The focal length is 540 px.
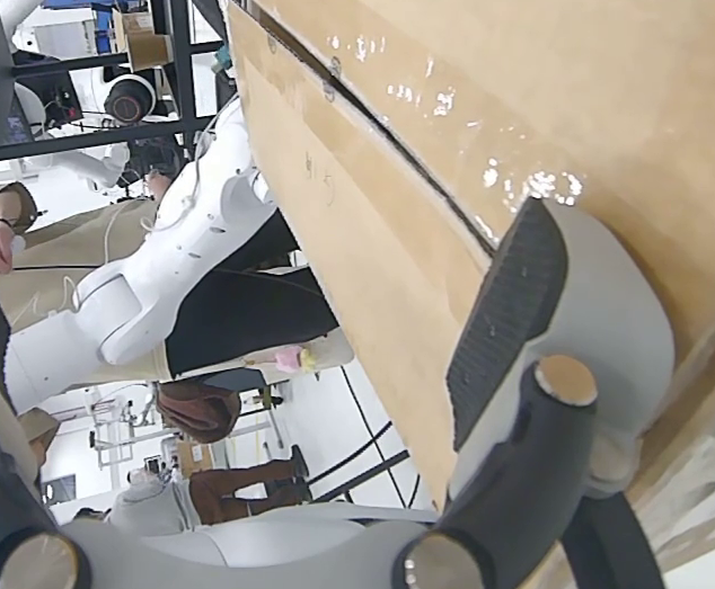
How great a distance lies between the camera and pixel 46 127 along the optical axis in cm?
144.2

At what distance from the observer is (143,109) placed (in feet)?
4.651

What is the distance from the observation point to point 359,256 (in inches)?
9.21

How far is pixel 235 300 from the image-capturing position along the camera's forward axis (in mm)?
896

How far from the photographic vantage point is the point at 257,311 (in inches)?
35.89
